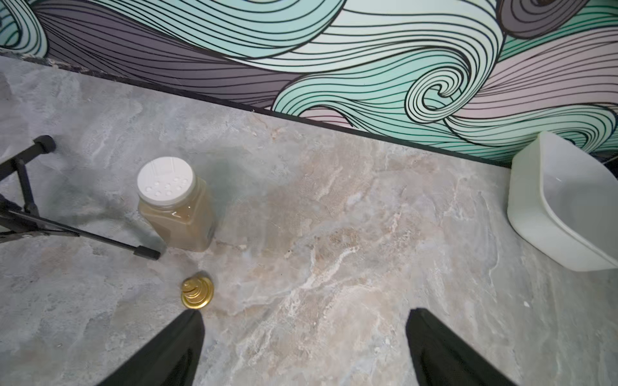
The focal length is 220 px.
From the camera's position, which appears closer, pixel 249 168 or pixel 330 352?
pixel 330 352

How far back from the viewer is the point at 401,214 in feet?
1.11

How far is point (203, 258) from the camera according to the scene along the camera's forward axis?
0.24 m

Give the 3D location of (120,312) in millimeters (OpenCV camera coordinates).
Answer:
(-175, 102, 204)

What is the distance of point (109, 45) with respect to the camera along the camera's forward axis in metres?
0.34

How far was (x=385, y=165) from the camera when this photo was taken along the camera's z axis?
0.38 metres

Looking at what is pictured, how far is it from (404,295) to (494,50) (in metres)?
0.35

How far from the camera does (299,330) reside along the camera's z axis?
0.761 feet

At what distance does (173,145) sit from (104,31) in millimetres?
198

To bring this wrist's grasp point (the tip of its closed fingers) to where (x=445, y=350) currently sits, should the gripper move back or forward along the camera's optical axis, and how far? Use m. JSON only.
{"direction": "back", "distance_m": 0.025}

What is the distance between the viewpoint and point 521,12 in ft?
0.90

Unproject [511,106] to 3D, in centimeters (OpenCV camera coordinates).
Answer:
(36.5, -14.9, 38.1)

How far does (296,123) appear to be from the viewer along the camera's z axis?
379 millimetres

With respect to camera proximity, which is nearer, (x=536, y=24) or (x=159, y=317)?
(x=159, y=317)

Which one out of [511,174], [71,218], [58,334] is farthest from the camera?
[511,174]

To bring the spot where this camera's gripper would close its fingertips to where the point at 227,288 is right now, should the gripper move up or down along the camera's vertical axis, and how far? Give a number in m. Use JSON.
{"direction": "down", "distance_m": 0.042}

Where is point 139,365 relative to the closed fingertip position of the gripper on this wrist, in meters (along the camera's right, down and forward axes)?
(-0.049, -0.003, -0.031)

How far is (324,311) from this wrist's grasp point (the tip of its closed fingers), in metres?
0.17

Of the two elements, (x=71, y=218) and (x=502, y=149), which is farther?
(x=502, y=149)

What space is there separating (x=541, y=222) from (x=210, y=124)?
0.55 m

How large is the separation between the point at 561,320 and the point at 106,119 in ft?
2.32

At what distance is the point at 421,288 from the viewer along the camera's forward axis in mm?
286

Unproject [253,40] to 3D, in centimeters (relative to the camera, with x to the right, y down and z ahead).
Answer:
(-7.6, -21.5, 31.8)

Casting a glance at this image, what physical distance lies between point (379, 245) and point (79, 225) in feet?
1.17

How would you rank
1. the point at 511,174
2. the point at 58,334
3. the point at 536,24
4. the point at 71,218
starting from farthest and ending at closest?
the point at 511,174
the point at 536,24
the point at 71,218
the point at 58,334

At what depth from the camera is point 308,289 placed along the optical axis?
25.3 cm

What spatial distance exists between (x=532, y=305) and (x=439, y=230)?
0.16m
